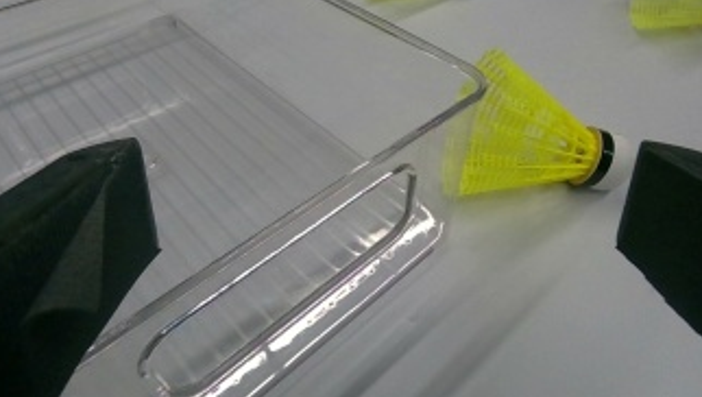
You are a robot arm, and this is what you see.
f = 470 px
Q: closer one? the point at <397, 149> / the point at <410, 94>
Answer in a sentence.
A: That's the point at <397, 149>.
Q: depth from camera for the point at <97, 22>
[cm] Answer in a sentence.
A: The point at <97, 22> sits about 32.3 centimeters away.
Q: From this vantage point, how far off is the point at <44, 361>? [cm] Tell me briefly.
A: Around 6.2 centimeters.
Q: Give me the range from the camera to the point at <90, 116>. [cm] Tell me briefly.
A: 25.8 centimeters or so.
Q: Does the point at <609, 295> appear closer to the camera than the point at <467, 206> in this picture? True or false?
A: true
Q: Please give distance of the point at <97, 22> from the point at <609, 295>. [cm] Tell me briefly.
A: About 34.6 centimeters.
